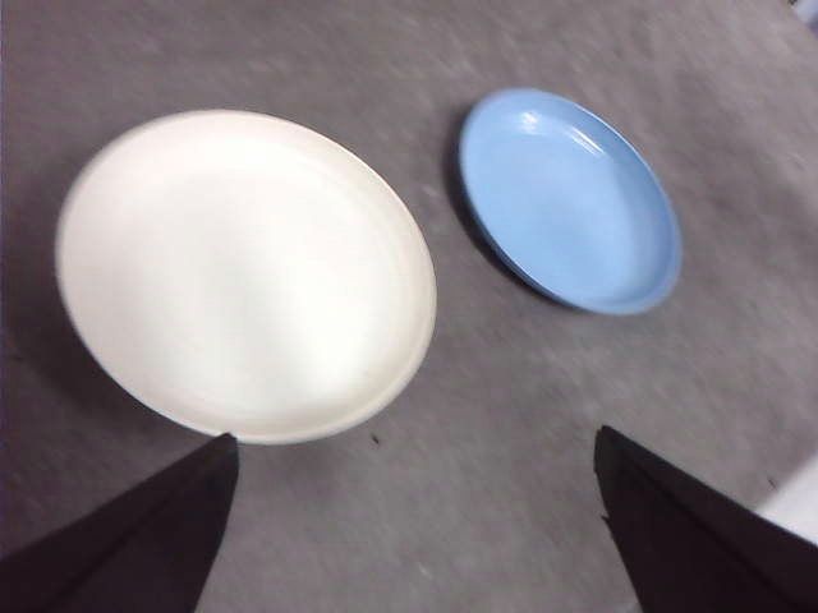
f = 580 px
Along the gripper's pointing direction, would the blue plate at x=571, y=207 lie beyond a 20 cm advance?
Answer: Yes.
What's the sideways correction so the jaws line up with the white plate at x=246, y=273?
Answer: To line the gripper up with the white plate at x=246, y=273, it needs to move 10.2 cm to the left.
How far is the white plate at x=246, y=273 beyond where the jaws currently end, along the gripper axis?
Answer: Measured along the approach axis, the fingertips are short of the white plate at x=246, y=273 by 22.0 cm.
